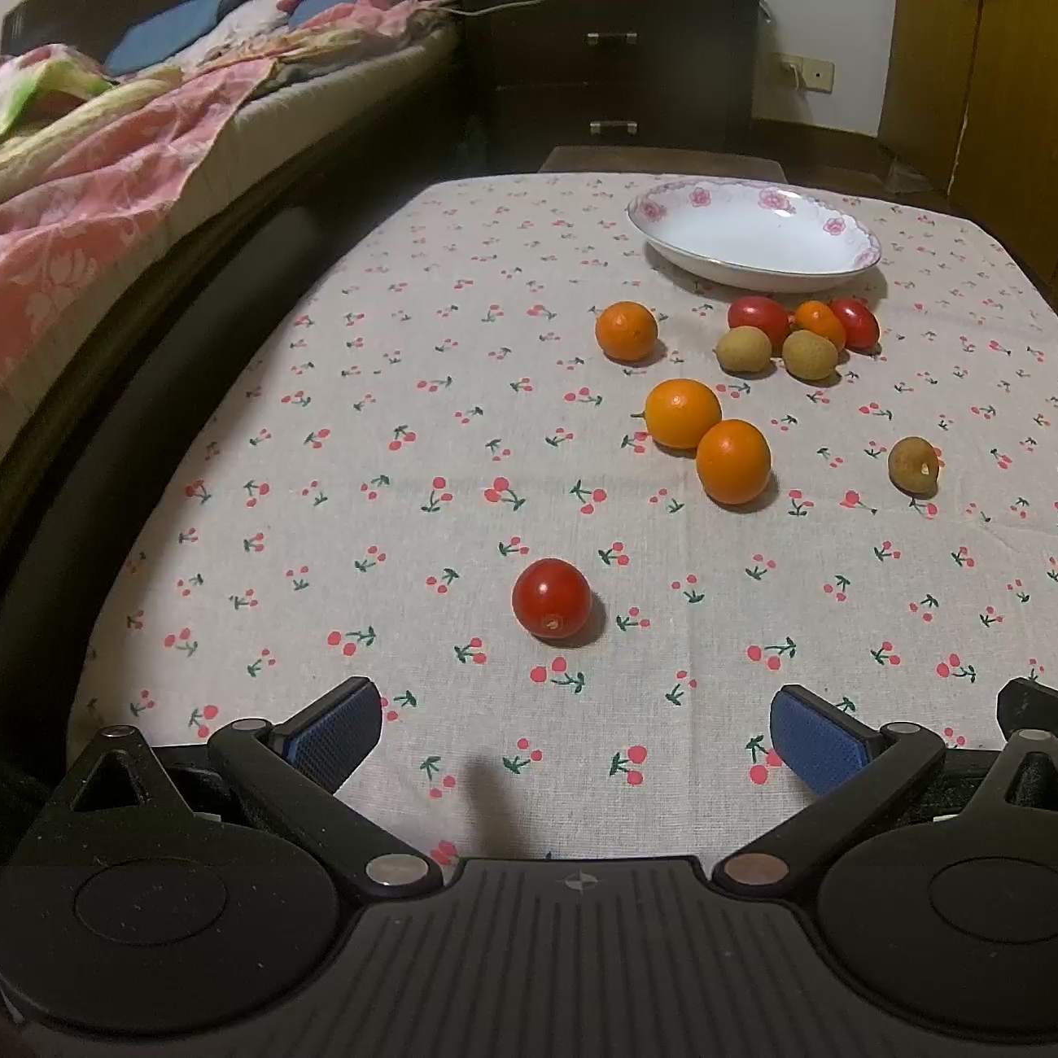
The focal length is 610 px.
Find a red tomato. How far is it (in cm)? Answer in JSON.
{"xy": [552, 596], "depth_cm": 21.3}
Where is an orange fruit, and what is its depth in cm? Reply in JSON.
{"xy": [684, 409], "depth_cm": 26.8}
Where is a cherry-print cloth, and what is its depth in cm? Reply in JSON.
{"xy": [435, 427], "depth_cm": 30.0}
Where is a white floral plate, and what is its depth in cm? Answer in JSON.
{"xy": [737, 233], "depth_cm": 43.1}
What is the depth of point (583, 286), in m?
0.382
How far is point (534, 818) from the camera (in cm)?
18.7
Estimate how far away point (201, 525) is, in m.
0.260
